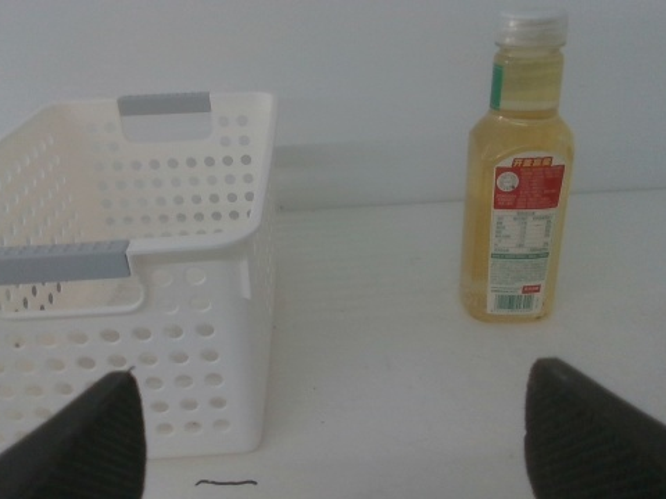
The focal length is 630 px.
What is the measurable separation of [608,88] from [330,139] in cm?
26.3

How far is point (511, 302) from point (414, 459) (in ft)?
0.48

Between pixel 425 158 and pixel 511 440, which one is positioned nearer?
pixel 511 440

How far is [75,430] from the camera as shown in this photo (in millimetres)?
90

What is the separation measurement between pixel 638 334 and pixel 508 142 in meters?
0.17

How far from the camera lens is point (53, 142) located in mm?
472

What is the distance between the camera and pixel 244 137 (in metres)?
0.50

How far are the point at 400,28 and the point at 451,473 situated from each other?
391mm

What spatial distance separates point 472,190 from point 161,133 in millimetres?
252

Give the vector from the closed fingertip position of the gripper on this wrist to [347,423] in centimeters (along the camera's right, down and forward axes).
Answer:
(0.7, 7.2, 24.7)

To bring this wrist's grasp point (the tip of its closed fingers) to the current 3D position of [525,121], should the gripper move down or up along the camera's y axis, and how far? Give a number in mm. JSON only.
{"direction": "up", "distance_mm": 105}

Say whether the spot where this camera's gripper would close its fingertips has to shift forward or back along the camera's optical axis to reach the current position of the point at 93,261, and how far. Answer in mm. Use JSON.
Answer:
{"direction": "forward", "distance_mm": 137}

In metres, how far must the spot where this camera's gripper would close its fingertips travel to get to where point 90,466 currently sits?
0.05

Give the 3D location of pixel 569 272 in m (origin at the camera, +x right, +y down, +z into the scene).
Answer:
(0.188, 0.018, 0.505)

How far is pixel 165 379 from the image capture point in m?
0.31

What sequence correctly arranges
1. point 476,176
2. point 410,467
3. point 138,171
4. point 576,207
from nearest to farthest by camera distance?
point 410,467, point 476,176, point 138,171, point 576,207

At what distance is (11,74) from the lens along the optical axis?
0.56m

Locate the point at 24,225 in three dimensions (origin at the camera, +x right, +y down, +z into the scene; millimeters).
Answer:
(-206, -16, 418)

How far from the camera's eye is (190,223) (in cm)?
53.8

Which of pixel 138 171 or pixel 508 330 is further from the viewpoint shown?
pixel 138 171

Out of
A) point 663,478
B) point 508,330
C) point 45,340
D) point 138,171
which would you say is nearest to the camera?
point 663,478

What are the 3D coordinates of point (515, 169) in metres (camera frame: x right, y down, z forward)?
(0.110, -0.048, 0.382)

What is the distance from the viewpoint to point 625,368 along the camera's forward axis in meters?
0.40

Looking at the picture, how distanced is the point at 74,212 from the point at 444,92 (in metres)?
0.35

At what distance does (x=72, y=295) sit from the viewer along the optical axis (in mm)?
445

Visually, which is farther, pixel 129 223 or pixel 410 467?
pixel 129 223

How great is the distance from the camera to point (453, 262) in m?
0.53
